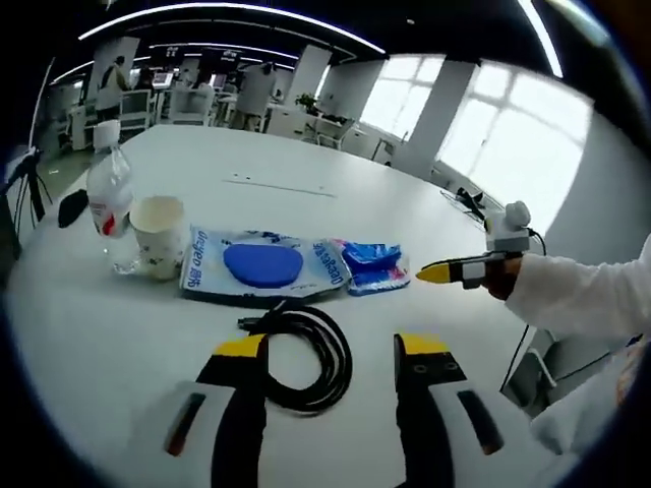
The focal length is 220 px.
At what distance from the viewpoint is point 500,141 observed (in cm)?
166.4

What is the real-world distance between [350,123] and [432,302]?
308.0 cm

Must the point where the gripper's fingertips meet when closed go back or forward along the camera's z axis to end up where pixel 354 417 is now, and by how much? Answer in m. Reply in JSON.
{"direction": "forward", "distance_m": 0.033}

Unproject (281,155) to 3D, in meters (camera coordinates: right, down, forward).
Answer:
(-0.178, -0.306, 0.692)

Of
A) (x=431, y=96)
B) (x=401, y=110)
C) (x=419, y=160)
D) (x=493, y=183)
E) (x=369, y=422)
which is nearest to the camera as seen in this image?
(x=369, y=422)

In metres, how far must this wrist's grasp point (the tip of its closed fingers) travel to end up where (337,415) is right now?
0.118

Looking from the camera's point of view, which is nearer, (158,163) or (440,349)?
(440,349)

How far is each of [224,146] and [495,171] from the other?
2528mm

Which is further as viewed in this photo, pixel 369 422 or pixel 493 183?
pixel 493 183

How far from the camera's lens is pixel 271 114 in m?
2.594

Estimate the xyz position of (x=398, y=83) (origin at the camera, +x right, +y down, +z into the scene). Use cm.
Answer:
(127.6, -305.9, 316.2)

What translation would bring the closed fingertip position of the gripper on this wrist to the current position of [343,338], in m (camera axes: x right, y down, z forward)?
(0.014, 0.051, 0.087)

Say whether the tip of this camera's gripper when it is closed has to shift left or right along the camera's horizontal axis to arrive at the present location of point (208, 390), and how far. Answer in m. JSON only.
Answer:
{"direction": "left", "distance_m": 0.043}

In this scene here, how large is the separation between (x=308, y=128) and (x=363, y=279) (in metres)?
3.352

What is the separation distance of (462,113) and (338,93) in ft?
13.293

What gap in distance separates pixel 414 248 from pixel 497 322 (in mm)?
279

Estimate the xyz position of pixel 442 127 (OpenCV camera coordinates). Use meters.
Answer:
(1.511, -1.565, 2.334)

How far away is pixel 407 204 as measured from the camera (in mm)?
736

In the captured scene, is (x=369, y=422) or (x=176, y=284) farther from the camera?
(x=176, y=284)

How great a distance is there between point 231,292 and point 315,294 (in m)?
0.108

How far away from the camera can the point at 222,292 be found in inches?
8.21

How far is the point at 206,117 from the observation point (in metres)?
1.827

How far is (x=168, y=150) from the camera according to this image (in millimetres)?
459

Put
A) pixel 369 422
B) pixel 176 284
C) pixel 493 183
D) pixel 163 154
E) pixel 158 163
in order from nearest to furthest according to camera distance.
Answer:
pixel 369 422
pixel 176 284
pixel 158 163
pixel 163 154
pixel 493 183

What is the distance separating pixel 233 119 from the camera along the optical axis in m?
2.301

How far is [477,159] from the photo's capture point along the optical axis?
198.2cm

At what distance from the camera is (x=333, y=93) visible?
515.8cm
